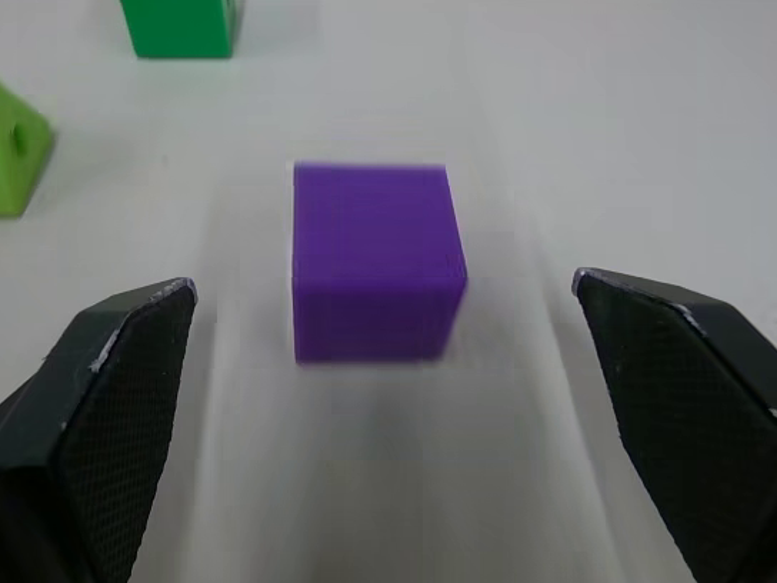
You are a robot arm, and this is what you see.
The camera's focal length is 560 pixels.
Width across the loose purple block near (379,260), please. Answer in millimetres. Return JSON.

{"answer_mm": 28}

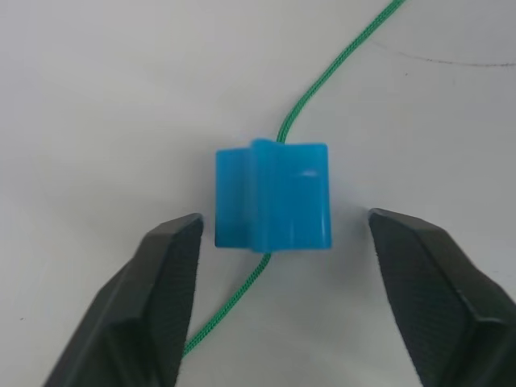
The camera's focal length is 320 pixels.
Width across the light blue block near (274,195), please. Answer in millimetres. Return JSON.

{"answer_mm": 33}

